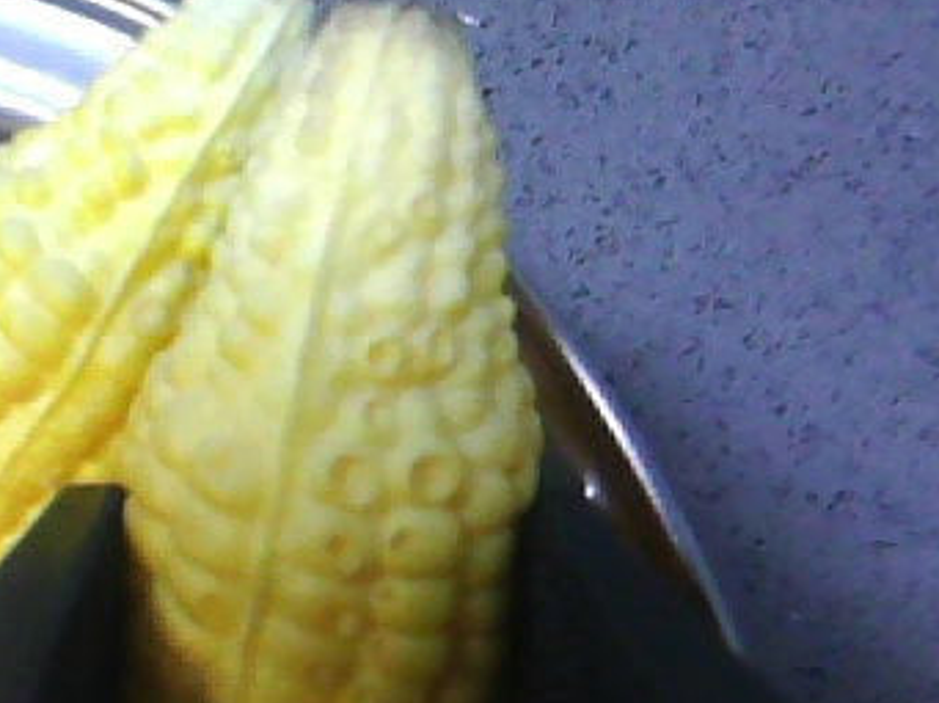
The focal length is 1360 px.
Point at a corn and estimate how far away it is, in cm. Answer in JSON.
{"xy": [329, 450], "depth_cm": 10.9}
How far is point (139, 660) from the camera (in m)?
0.112
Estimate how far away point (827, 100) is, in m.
0.320
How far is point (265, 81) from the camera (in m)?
0.140
